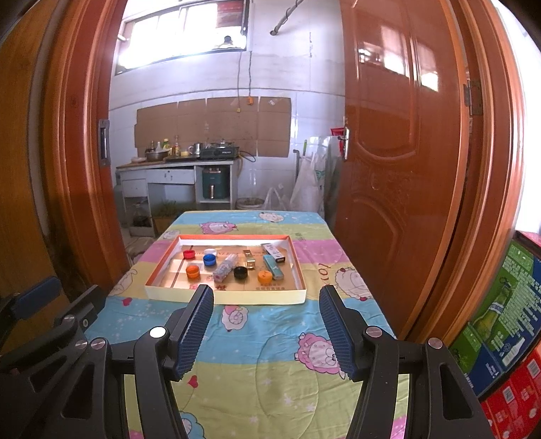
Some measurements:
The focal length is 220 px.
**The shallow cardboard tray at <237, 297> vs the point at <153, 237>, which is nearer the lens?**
the shallow cardboard tray at <237, 297>

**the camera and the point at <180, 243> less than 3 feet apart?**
yes

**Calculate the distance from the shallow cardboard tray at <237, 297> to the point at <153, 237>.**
6.6 feet

